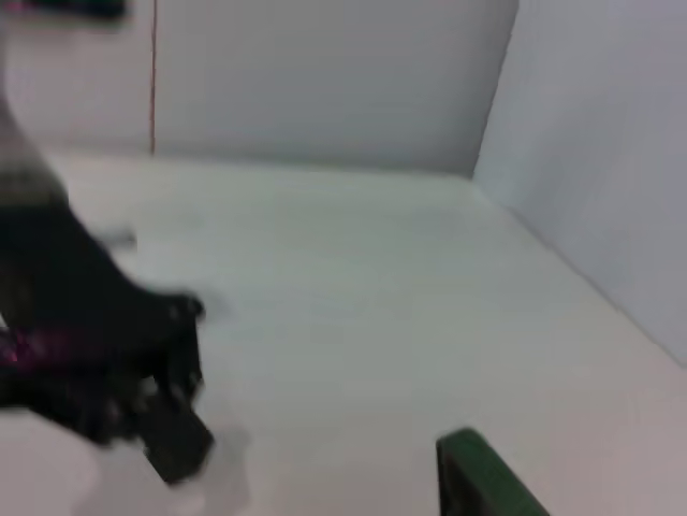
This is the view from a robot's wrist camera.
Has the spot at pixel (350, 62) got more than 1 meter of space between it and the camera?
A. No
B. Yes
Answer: A. No
